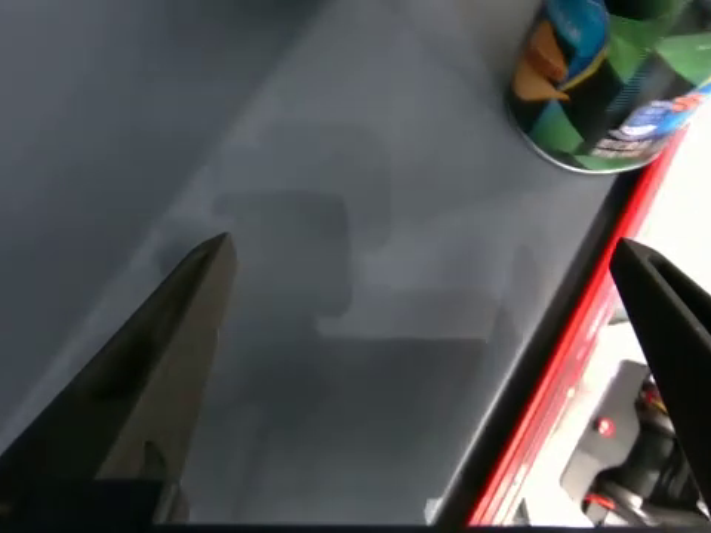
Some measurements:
What's the distance to pixel 379,153 from the camera position? Answer in centimeters. A rough figure will do. Digits only.
17
Give me the depth of pixel 639,154. Answer in centimeters. A rough figure will do. Digits only.
16
I'd like the distance from the camera to pixel 421,443. Answer in centimeters. A rough figure will do. Digits only.
15
What distance is pixel 461,413 from the camera at? Answer in centimeters. A rough figure will do. Digits only.
15
How far off is pixel 499,234 from whoever took this picture? Answer in centimeters. A rough figure will do. Digits only.
16
In this image, which is closer: pixel 329,215 or pixel 584,71?
pixel 584,71
